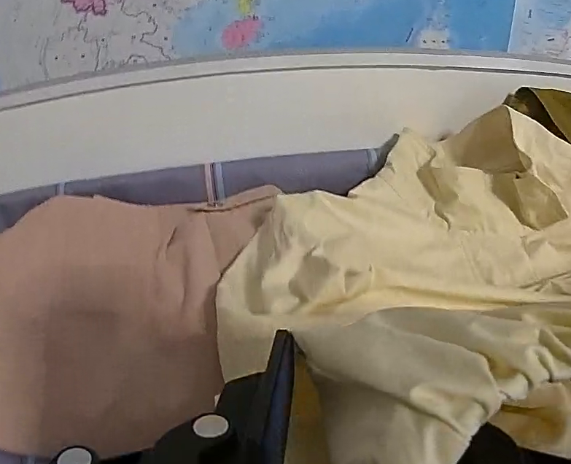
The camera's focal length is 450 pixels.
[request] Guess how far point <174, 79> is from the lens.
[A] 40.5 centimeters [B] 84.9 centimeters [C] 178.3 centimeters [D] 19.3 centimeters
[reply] A
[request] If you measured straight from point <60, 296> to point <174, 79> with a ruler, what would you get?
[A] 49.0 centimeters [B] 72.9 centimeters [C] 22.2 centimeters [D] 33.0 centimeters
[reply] C
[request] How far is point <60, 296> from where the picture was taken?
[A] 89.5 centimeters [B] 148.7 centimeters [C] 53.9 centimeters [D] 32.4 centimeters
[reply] D
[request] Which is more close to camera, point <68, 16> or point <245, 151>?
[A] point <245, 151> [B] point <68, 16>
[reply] B
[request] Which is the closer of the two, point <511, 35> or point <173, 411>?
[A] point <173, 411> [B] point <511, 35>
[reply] A
